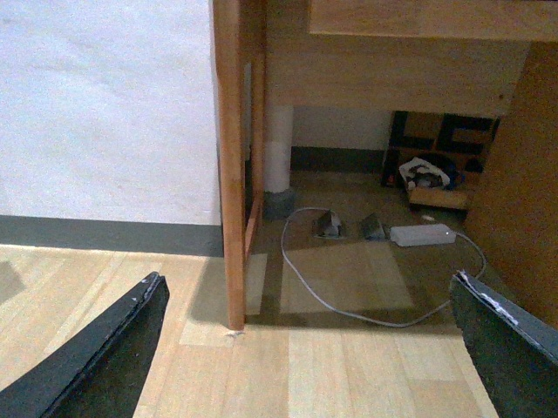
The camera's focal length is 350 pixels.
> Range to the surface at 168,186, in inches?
Around 36.0 in.
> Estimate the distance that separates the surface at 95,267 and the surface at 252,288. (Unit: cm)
Around 43.3 cm.
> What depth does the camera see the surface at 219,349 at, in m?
Around 0.714 m.
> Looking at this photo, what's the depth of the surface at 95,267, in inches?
Around 36.4 in.
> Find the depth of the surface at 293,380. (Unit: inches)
Around 25.9 in.
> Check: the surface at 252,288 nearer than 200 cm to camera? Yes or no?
Yes.
